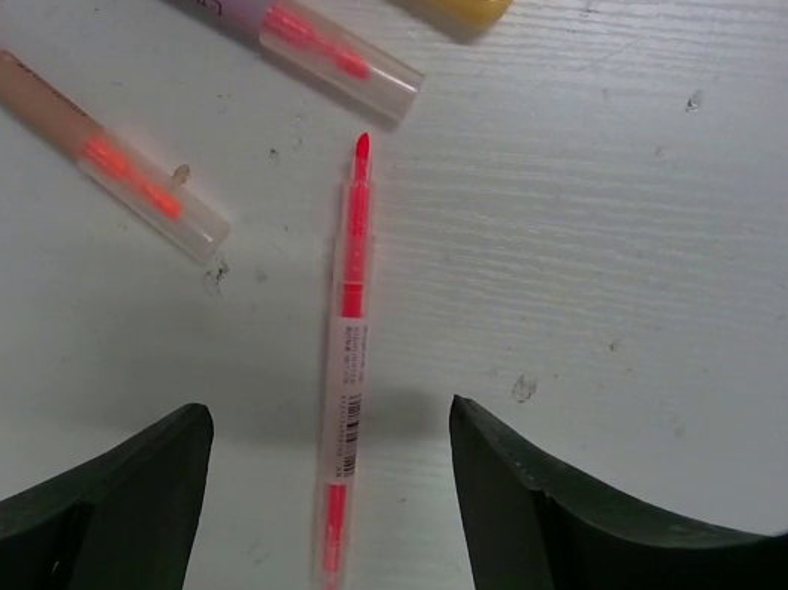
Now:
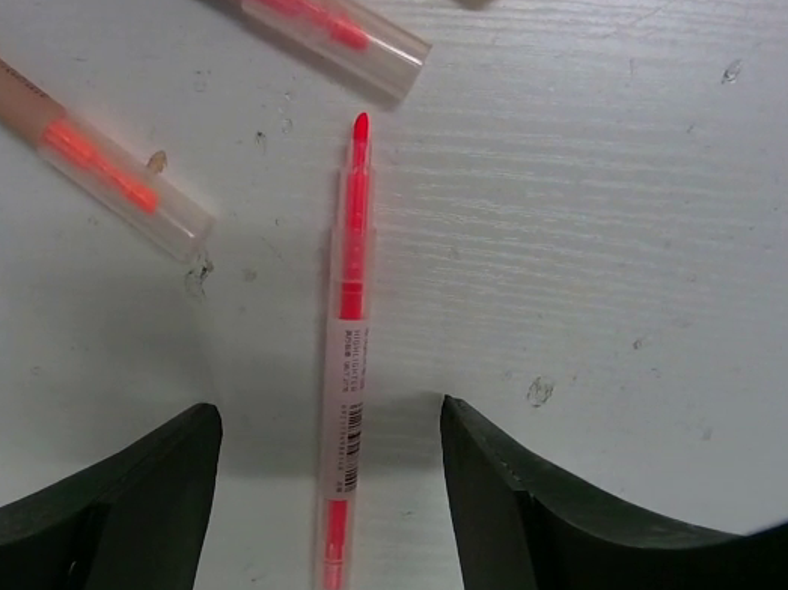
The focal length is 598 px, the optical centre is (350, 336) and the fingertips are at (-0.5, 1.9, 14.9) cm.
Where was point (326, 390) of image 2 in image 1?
[328, 381]
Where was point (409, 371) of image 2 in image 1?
[404, 366]
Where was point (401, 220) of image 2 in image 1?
[398, 229]
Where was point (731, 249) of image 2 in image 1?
[698, 259]
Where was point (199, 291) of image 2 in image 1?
[215, 290]
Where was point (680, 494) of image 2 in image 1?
[655, 487]
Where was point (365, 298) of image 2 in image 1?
[364, 299]
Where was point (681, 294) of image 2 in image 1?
[653, 300]
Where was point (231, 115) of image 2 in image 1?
[247, 134]
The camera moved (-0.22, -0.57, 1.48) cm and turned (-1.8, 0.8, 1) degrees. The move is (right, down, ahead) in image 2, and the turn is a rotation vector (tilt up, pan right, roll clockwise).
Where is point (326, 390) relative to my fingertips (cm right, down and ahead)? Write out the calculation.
In image 1: (328, 381)
Lens distortion: small
Without the rotation = (328, 381) rotated by (1.8, -0.8, -1) degrees = (320, 363)
Shift in y = 363 - 390 = -27 px
Pixels from centre = 363 - 336 = 27 px
Depth = (focal length × move down - pixels from centre × move ahead) / shift = (598 × (-0.57) - 27 × 1.48) / (-27) = (-340.86 - 39.96) / (-27) = -380.82 / (-27) = 14.1 cm
Right of the camera = (x - centre x) × depth / focal length = (326 - 350) × 14.1 / 598 = -0.6 cm
Down from the camera = (y - centre y) × depth / focal length = (390 - 336) × 14.1 / 598 = 1.3 cm
Offset = (right, down, depth) - fingertips = (-0.6, 1.3, 14.1) - (-0.5, 1.9, 14.9) = (-0.1, -0.6, -0.8) cm
Between the fingers? maybe
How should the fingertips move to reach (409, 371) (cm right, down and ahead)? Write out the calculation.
In image 1: (404, 366)
Lens distortion: small
Without the rotation = (404, 366) rotated by (1.8, -0.8, -1) degrees = (396, 346)
Shift in y = 346 - 371 = -25 px
Pixels from centre = 346 - 336 = 10 px
Depth = (focal length × move down - pixels from centre × move ahead) / shift = (598 × (-0.57) - 10 × 1.48) / (-25) = (-340.86 - 14.8) / (-25) = -355.66 / (-25) = 14.2 cm
Right of the camera = (x - centre x) × depth / focal length = (409 - 350) × 14.2 / 598 = 1.4 cm
Down from the camera = (y - centre y) × depth / focal length = (371 - 336) × 14.2 / 598 = 0.8 cm
Offset = (right, down, depth) - fingertips = (1.4, 0.8, 14.2) - (-0.5, 1.9, 14.9) = (1.9, -1.1, -0.7) cm
Between the fingers? maybe
